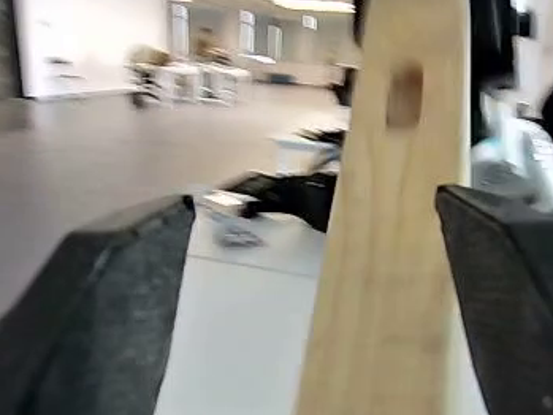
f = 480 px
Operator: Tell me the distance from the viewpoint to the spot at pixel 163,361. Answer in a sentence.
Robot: Measured from the camera, the spot at pixel 163,361 is 8.7 cm away.
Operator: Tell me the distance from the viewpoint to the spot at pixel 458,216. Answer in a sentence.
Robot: Measured from the camera, the spot at pixel 458,216 is 8.6 cm away.
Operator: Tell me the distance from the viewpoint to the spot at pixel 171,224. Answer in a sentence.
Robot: Measured from the camera, the spot at pixel 171,224 is 8.8 cm away.
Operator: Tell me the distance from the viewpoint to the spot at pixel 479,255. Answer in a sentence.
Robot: Measured from the camera, the spot at pixel 479,255 is 7.7 cm away.
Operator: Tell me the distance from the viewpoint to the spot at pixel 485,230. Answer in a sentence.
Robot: Measured from the camera, the spot at pixel 485,230 is 7.5 cm away.
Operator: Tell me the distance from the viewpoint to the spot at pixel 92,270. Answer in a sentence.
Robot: Measured from the camera, the spot at pixel 92,270 is 6.5 cm away.
